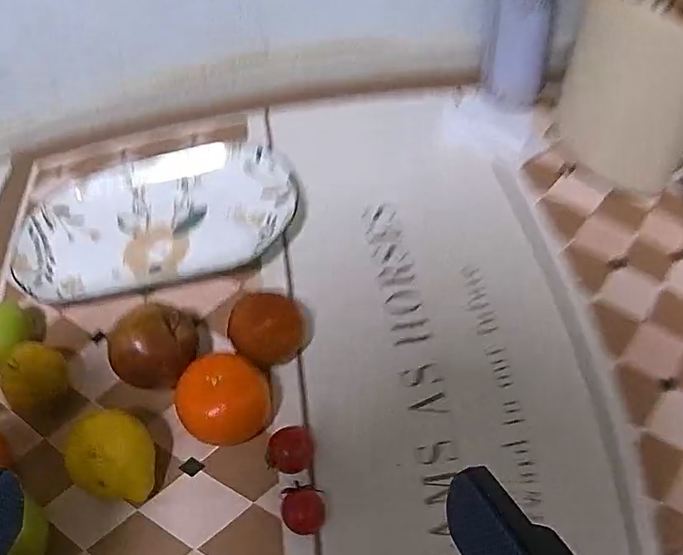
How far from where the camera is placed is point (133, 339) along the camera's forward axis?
1.075 feet

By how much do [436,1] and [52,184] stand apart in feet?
1.60

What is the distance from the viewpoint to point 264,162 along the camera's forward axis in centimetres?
47.1

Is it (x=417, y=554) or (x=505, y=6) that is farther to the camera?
(x=505, y=6)

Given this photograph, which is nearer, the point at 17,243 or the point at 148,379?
the point at 148,379

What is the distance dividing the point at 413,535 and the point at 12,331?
34.9cm

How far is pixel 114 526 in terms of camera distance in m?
0.30

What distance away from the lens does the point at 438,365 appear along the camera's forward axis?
1.226 ft

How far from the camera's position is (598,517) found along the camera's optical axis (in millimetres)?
301

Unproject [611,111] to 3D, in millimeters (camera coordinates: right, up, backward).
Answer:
(262, 157, -422)

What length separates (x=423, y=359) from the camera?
1.239 ft

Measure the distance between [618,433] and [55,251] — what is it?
520 mm

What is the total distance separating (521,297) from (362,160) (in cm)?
20.8

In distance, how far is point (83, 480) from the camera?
28.3cm

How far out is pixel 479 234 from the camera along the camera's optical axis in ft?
1.47

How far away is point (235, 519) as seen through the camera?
0.31m

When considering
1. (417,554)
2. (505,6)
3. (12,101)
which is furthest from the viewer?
(12,101)

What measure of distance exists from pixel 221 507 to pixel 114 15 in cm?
48.9

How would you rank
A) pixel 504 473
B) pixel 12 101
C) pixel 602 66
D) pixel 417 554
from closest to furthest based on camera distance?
pixel 417 554 → pixel 504 473 → pixel 602 66 → pixel 12 101

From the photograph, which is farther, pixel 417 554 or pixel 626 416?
pixel 626 416

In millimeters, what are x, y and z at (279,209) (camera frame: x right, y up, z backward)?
(-53, 60, -447)

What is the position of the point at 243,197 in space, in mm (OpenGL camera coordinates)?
(-89, 75, -469)

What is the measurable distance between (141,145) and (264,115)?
144 mm
